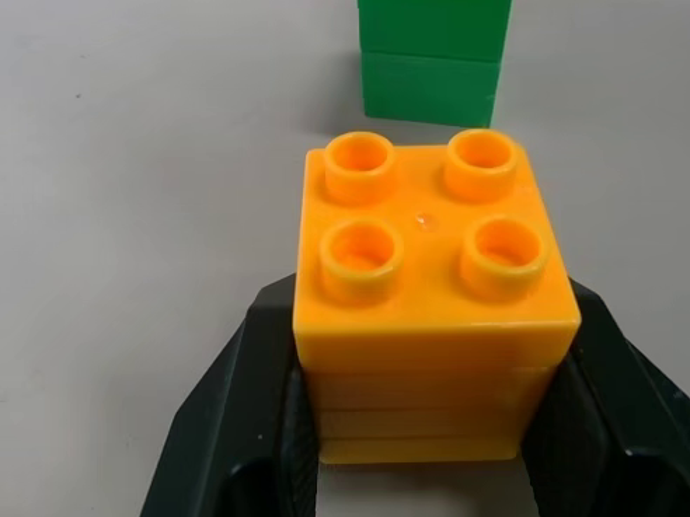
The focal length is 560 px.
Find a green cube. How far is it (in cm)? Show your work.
Position in the image: (439, 25)
Edge pixels: (358, 8), (507, 24)
Size in the image = sqrt((507 - 358)^2 + (24 - 8)^2) = 150 px
True size ≈ 2.5 cm
Distance = focal length * true size / size in the image = 560 * 2.5 / 150 = 9.3 cm
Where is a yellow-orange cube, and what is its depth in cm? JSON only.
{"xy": [429, 283], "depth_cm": 6.5}
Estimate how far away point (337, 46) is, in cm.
12.5
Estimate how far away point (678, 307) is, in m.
0.076
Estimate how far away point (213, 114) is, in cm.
11.4
